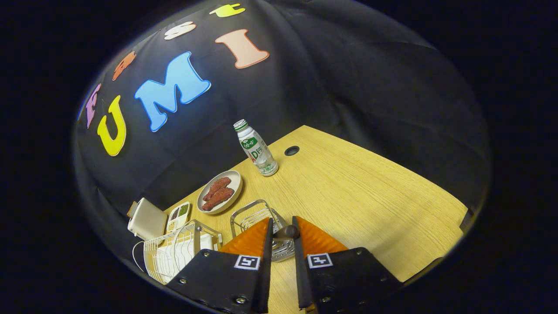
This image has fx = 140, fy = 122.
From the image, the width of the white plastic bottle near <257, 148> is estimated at 0.059 m.
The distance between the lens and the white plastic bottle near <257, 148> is 0.364 m.
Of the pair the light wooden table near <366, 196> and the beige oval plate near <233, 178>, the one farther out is the beige oval plate.
